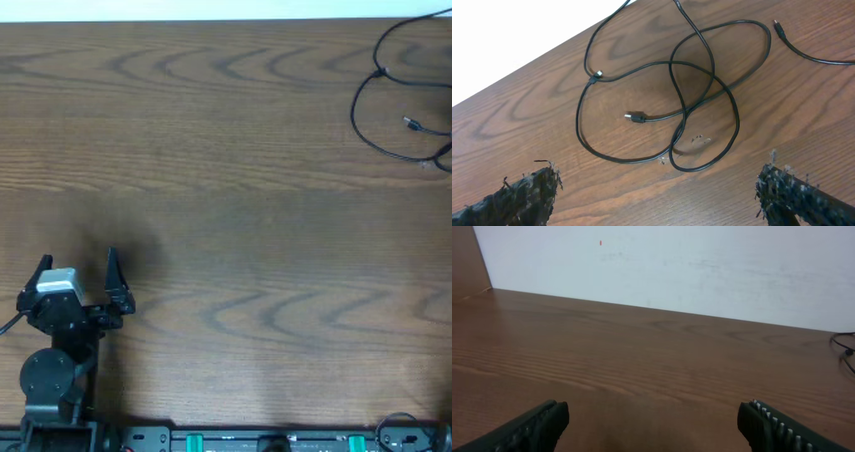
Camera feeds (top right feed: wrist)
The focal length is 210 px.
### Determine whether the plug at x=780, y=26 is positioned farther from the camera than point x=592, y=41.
No.

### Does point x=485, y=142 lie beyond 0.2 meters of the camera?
Yes.

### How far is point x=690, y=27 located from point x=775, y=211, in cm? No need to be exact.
33 centimeters.

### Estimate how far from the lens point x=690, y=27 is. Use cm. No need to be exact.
35 centimeters.

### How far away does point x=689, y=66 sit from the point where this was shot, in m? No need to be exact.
0.33 meters.

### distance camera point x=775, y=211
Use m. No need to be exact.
0.08 meters.

